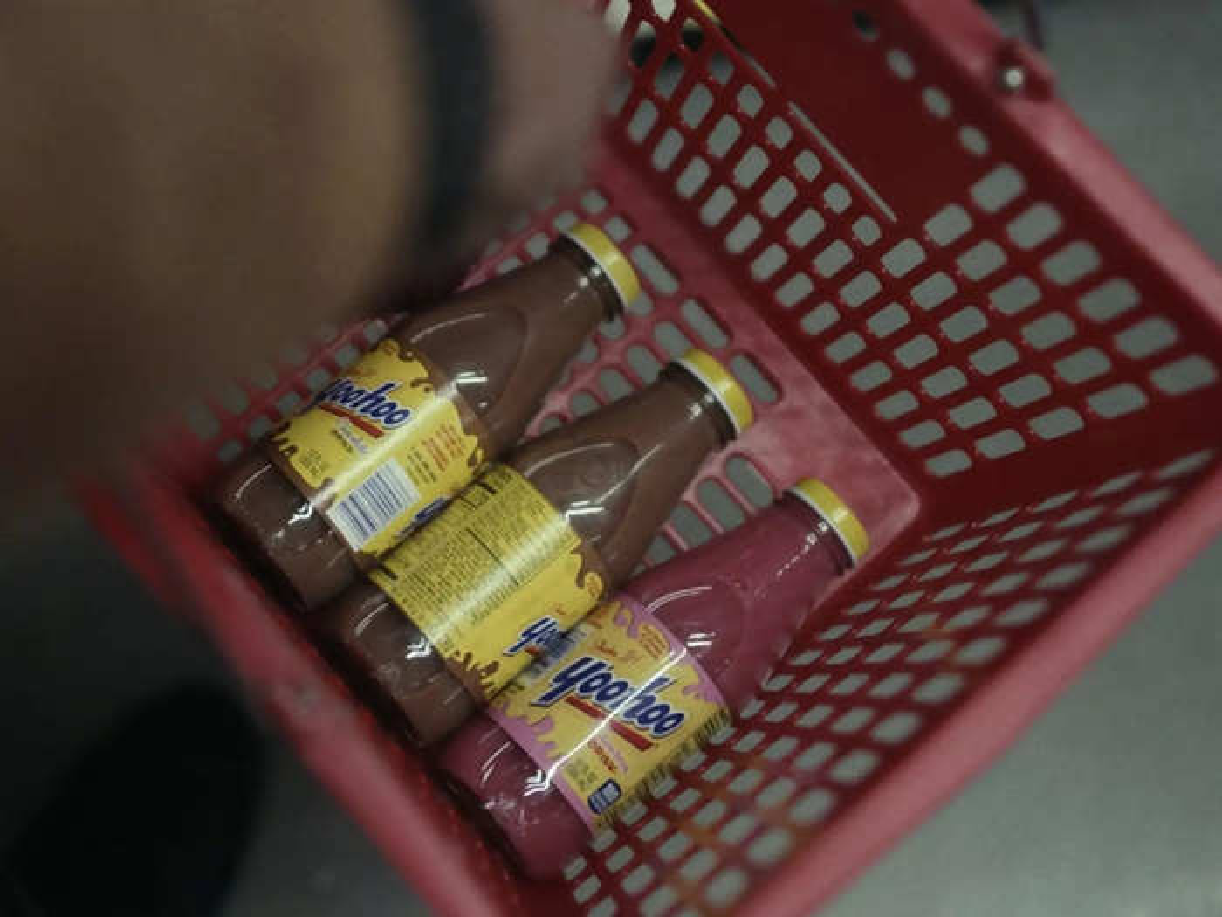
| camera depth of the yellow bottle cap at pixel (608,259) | 24.9 inches |
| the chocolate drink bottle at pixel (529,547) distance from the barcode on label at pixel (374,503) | 2.5 inches |
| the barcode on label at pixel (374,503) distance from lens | 23.5 inches |
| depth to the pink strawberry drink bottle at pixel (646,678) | 23.0 inches |
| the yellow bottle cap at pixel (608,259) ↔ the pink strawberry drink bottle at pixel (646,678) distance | 6.8 inches |
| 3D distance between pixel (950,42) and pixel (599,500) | 8.6 inches |
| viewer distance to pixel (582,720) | 22.8 inches |
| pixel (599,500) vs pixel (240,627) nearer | Pixel (240,627) |
